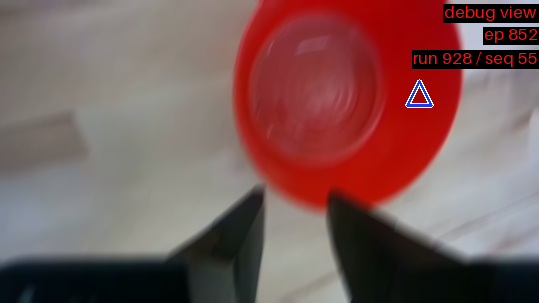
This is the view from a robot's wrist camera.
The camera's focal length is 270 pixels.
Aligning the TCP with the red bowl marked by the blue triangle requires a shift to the right.
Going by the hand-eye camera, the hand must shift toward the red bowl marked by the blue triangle up.
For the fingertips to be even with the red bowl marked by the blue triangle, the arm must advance 2.5 inches.
